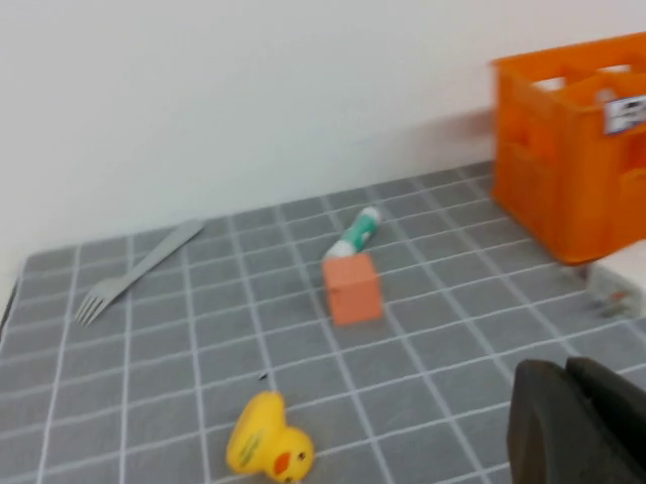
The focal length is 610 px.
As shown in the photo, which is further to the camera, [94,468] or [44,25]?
[44,25]

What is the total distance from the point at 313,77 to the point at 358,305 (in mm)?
248

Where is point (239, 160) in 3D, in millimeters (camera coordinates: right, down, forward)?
(-82, -92, 627)

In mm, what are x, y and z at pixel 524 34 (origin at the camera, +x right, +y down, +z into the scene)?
(205, -216, 616)

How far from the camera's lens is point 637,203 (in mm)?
493

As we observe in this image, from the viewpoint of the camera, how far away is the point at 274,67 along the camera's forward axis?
1.912 ft

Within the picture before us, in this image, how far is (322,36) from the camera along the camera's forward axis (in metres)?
0.577

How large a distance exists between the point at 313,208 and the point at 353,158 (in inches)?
2.72

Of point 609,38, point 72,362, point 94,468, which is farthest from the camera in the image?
point 609,38

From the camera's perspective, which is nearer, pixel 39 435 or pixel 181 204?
pixel 39 435

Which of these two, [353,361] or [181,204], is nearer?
[353,361]

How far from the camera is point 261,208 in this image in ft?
2.154

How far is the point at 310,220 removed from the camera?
623 mm

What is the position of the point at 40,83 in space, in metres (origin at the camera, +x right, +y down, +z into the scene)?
(-0.249, -0.150, 0.551)

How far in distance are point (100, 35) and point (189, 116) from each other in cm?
10.3

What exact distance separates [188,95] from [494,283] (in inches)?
13.00

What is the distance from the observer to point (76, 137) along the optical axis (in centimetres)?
58.3

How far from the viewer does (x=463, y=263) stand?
1.738 ft

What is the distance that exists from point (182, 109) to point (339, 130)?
15.9 cm

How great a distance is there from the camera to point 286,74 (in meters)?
0.589

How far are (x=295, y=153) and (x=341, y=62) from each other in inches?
4.07

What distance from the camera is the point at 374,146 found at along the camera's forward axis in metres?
0.649

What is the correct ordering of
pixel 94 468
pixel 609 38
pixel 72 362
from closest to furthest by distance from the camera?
pixel 94 468 → pixel 72 362 → pixel 609 38
